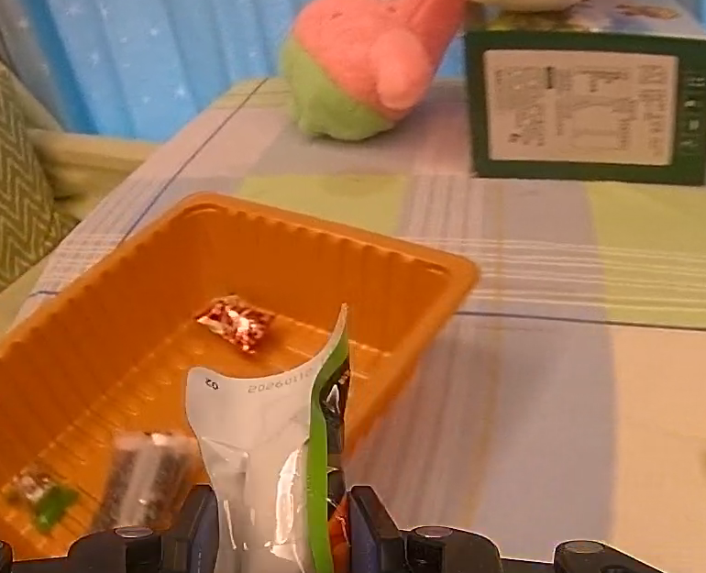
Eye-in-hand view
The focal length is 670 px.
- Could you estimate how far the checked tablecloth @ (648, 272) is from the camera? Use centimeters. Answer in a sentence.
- The checked tablecloth @ (648, 272) sits about 44.1cm away.
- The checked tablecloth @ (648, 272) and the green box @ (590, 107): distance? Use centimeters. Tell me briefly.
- Straight line: 14.8cm.
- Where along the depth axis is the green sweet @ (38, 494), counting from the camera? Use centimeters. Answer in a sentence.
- It's 32.6cm away.
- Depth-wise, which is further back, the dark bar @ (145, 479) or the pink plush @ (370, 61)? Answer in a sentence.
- The pink plush is further away.
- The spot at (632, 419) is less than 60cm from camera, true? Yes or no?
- yes
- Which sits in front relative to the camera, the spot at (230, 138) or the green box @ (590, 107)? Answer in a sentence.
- I'd say the green box @ (590, 107).
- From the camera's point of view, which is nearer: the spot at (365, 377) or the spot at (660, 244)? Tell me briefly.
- Should be the spot at (365, 377).
